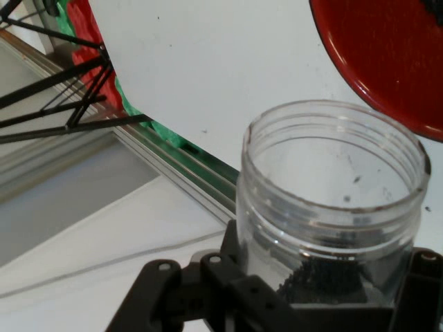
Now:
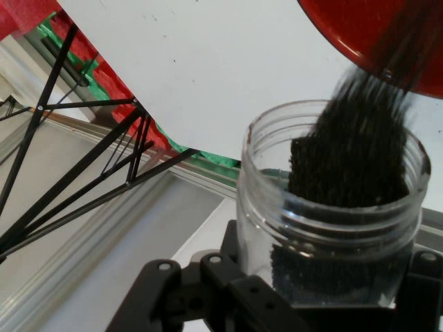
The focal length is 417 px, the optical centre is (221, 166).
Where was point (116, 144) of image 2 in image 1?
[65, 86]
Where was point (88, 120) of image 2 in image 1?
[45, 52]
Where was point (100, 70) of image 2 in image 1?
[75, 5]
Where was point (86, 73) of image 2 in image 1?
[59, 2]
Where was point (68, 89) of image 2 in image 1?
[34, 10]
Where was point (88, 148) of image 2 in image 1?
[32, 80]
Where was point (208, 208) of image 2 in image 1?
[140, 180]
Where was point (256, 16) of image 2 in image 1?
out of view
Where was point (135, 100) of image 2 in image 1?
[102, 47]
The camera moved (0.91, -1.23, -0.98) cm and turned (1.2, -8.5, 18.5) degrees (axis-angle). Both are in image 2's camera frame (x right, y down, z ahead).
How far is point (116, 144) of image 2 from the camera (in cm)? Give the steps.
In image 1: (65, 86)
Lens distortion: small
Corrected for the turn = (65, 86) rotated by (-1.2, 8.5, -18.5) degrees = (117, 140)
Shift in y = 140 − 144 = -4 px, too small to triangulate
Depth ≈ 141.3 cm
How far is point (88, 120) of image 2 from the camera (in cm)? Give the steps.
In image 1: (45, 52)
Lens distortion: small
Corrected for the turn = (45, 52) rotated by (-1.2, 8.5, -18.5) degrees = (90, 116)
Shift in y = 116 − 120 = -4 px, too small to triangulate
Depth ≈ 127.1 cm
